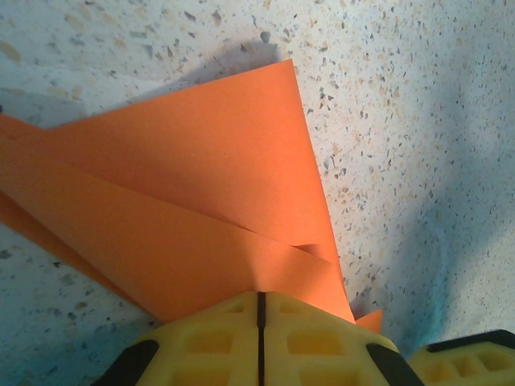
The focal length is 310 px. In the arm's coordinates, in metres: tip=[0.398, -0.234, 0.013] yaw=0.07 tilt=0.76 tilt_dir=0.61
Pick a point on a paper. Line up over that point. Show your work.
Paper: at (181, 197)
Where the gripper would land: (257, 305)
Gap right in the picture ≈ -0.024 m
Gap up in the picture ≈ 0.035 m
Picture right, in the arm's axes = (cos(yaw), sin(yaw)) = (cos(0.07), sin(0.07)) = (0.998, 0.070)
Picture up, in the arm's axes = (-sin(yaw), cos(yaw)) = (-0.070, 0.998)
Move = gap right · picture right + gap up · picture up = -0.024 · (0.998, 0.070) + 0.035 · (-0.070, 0.998) = (-0.026, 0.033) m
Target = tip + move = (0.398, -0.234) + (-0.026, 0.033) = (0.372, -0.201) m
Distance to move = √((-0.026)² + 0.033²) = 0.042 m
Lined up before the move (within 0.02 m)? 0.042 ≥ 0.02, so no
